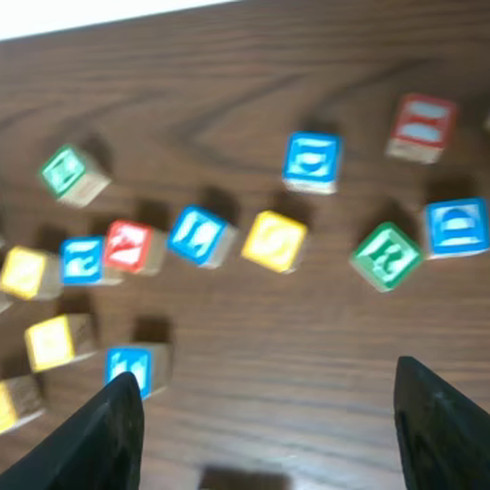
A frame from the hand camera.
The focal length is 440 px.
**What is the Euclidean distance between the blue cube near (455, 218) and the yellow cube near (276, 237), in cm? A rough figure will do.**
Close to 10 cm.

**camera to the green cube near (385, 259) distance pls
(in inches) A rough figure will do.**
Approximately 10 in.

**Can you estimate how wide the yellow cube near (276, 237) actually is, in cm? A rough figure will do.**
3 cm, roughly.

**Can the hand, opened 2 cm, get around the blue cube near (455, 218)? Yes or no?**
No.

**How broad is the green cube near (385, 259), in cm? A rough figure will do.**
Around 3 cm, I'd say.

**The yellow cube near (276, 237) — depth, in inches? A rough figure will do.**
Looks like 11 in.

